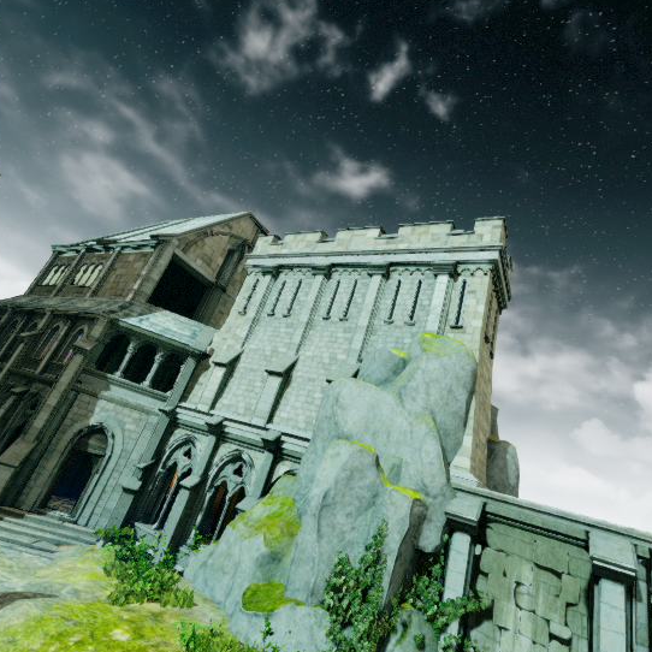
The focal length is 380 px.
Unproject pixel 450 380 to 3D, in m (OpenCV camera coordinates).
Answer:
(4.27, 1.85, 12.92)

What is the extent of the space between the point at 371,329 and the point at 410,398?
4.53 m

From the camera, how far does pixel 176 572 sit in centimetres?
1404

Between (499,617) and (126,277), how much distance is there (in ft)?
76.5

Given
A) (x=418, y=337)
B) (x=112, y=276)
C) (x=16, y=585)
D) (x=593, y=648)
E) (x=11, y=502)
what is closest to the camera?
(x=593, y=648)

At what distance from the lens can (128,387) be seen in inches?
759

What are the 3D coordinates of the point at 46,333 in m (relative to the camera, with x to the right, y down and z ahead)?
(-15.13, 0.39, 21.91)

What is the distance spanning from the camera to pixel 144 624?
9512 millimetres

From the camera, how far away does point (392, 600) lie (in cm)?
988

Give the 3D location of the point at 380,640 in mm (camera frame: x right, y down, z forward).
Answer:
(1369, 7648, 9562)

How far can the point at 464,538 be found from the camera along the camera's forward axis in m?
10.7

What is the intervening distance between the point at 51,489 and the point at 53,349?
22.1ft

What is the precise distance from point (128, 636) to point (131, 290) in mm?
16954

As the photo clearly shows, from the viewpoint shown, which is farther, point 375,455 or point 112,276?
point 112,276

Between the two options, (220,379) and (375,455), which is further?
(220,379)

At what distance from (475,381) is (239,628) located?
9.93m

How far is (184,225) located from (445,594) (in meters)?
26.5

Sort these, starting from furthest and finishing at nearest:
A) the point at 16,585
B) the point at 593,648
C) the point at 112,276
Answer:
the point at 112,276
the point at 16,585
the point at 593,648

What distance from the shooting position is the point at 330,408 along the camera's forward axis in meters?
13.4

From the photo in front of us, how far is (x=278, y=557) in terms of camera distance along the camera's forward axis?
11735 mm

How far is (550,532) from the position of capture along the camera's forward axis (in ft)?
33.1

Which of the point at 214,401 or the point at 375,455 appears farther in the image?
the point at 214,401

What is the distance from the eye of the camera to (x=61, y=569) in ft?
44.7
